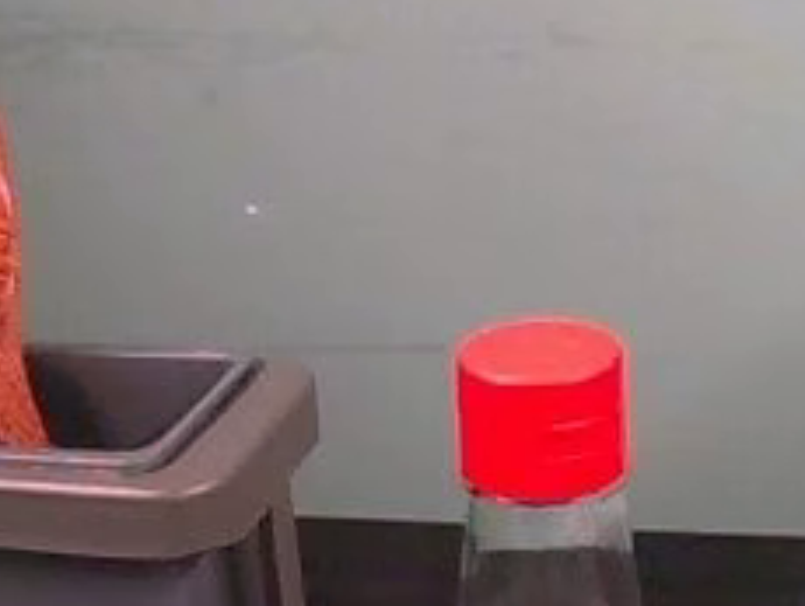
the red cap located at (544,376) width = 3 centimetres.
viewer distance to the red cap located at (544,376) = 23 centimetres.
